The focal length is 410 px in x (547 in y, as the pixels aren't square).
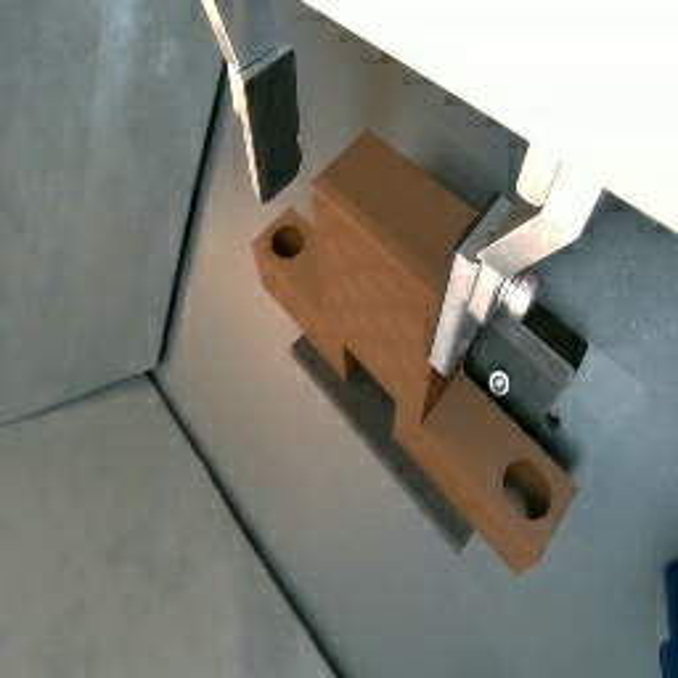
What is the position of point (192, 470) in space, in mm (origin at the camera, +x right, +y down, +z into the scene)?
(-120, 85, 356)

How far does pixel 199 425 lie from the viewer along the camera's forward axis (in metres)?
0.362

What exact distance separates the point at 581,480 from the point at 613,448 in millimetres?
18

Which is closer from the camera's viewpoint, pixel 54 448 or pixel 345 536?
pixel 345 536

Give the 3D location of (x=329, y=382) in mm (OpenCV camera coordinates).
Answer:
(-1, 18, 227)

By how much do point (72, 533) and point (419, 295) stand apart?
35.8cm

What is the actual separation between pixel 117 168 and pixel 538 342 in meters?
0.304

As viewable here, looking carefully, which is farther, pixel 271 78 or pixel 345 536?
pixel 345 536

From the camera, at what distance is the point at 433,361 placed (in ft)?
0.439

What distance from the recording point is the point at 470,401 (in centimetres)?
18.5

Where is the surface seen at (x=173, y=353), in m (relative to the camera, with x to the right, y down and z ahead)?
(-0.144, 0.010, 0.375)

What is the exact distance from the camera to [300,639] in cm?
29.8

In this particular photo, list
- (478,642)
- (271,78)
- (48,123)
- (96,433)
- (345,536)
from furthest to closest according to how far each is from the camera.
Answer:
1. (96,433)
2. (48,123)
3. (345,536)
4. (478,642)
5. (271,78)

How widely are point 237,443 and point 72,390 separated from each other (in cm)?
17.7

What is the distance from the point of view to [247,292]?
308 mm

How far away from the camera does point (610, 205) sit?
0.566 feet

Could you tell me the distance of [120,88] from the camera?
0.291 meters

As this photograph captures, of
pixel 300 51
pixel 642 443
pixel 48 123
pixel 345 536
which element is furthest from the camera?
pixel 48 123

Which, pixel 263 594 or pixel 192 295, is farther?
pixel 192 295

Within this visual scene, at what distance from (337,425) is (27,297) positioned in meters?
0.283

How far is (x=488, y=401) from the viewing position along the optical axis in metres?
0.185

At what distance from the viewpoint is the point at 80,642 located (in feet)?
1.041

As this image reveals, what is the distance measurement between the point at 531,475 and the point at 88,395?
0.389m
